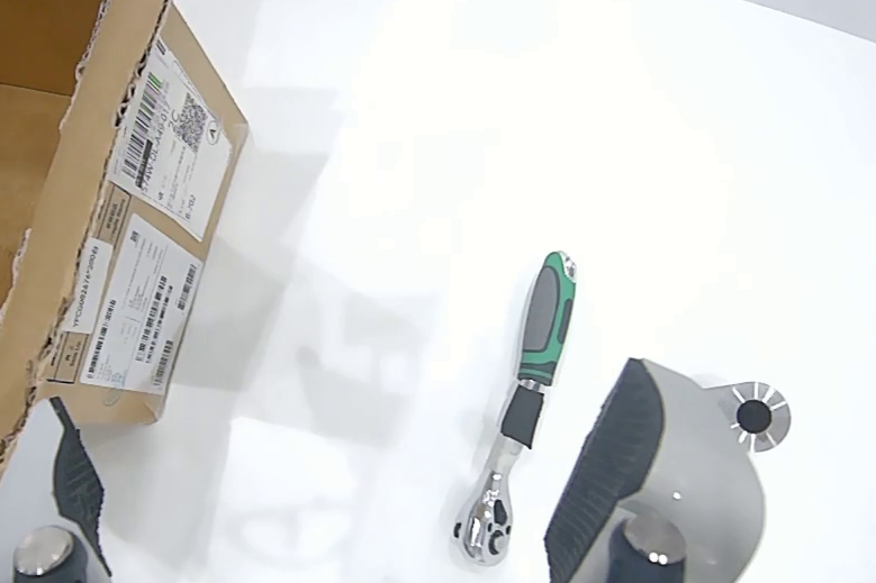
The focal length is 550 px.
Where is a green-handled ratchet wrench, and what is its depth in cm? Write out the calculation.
Position in the image: (484, 530)
Endpoints: (474, 562), (560, 252)
Size in the image = √((560 − 474)² + (562 − 252)²) = 322 px
Real size ≈ 20.2 cm
Distance from the camera = focal length × real size / size in the image = 550 × 20.2 / 322 = 34.5 cm
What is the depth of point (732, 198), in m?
0.352
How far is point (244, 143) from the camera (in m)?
0.407
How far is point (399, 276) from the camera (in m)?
0.379
